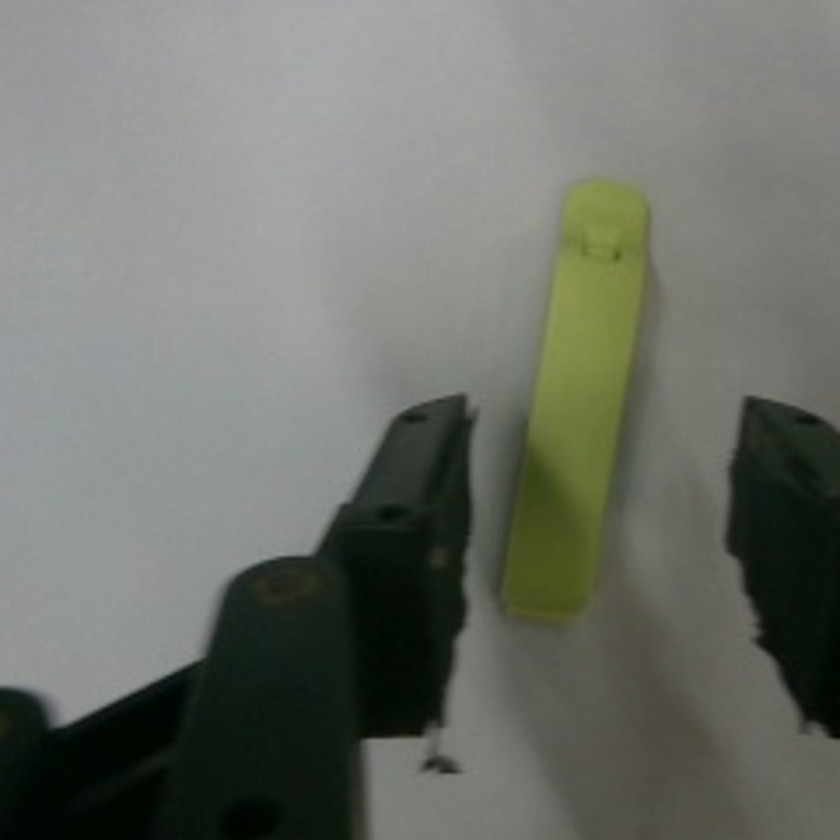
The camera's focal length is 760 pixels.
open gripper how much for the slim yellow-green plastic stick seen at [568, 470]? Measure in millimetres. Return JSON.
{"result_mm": 13}

